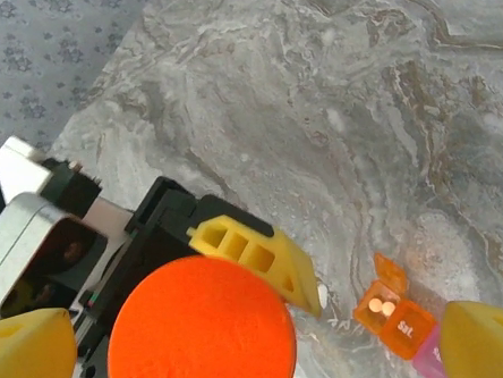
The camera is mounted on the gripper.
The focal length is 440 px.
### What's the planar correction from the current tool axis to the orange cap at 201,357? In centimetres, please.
Left: 1.4 centimetres; down: 2.3 centimetres.

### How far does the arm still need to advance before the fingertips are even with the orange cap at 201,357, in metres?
0.012 metres.

